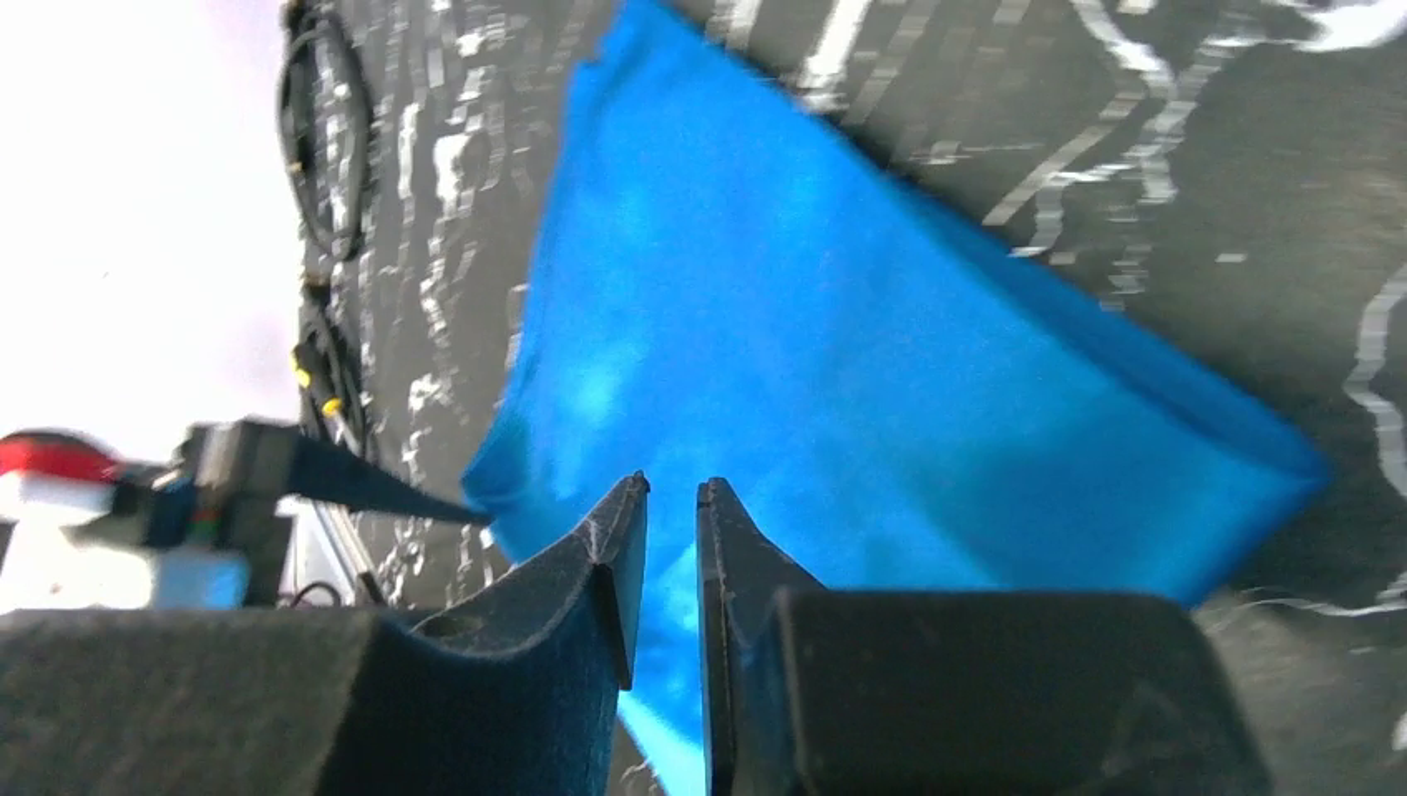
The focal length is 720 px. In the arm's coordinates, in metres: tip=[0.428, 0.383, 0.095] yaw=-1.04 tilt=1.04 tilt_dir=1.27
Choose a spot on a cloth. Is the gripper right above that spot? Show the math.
Cloth: at (793, 339)
Where the gripper would land: (866, 439)
Gap right in the picture ≈ -0.024 m
Gap up in the picture ≈ 0.026 m
Picture right, in the arm's axes = (cos(yaw), sin(yaw)) = (cos(-1.04), sin(-1.04)) = (0.506, -0.862)
Picture up, in the arm's axes = (-sin(yaw), cos(yaw)) = (0.862, 0.506)
Move = gap right × picture right + gap up × picture up = -0.024 × (0.506, -0.862) + 0.026 × (0.862, 0.506) = (0.010, 0.034) m
New position = tip + move = (0.428, 0.383) + (0.010, 0.034) = (0.438, 0.417) m
Distance to move = √(0.010² + 0.034²) = 0.035 m
Lined up (within 0.02 m)? 0.035 ≥ 0.02, so no
